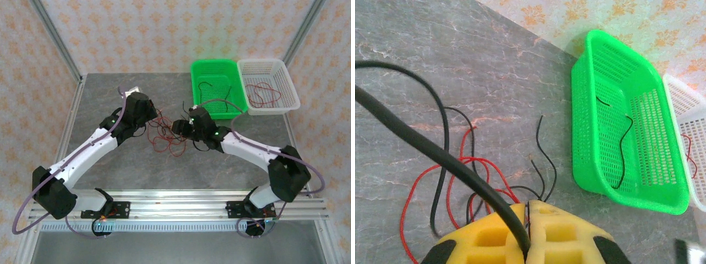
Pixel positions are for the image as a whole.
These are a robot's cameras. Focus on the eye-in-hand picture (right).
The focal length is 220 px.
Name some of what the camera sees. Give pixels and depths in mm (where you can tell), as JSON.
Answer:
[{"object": "black cable", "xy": [421, 144]}, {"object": "green basket", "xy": [591, 126], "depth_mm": 358}]

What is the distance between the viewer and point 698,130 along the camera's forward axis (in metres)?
0.663

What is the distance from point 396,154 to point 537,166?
0.222m

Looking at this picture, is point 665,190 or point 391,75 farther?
point 665,190

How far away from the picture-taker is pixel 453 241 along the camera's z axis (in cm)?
6.2

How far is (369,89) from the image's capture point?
29.4 cm

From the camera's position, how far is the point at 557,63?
1.704 feet

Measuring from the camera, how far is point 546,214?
3.10 inches

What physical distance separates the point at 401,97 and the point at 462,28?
0.612ft

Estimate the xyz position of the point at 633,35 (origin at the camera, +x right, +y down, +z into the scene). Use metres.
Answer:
(0.245, -0.226, 0.496)

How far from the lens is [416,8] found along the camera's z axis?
0.374 m

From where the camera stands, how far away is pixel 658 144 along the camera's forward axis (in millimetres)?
499

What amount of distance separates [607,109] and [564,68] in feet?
0.484

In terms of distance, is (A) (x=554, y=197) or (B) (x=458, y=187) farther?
(A) (x=554, y=197)

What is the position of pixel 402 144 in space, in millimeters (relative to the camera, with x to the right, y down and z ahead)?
(-171, 17, 292)

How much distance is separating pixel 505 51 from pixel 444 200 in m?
0.308

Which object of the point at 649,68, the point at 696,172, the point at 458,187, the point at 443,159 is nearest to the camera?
the point at 443,159

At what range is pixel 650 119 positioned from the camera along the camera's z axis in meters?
0.535
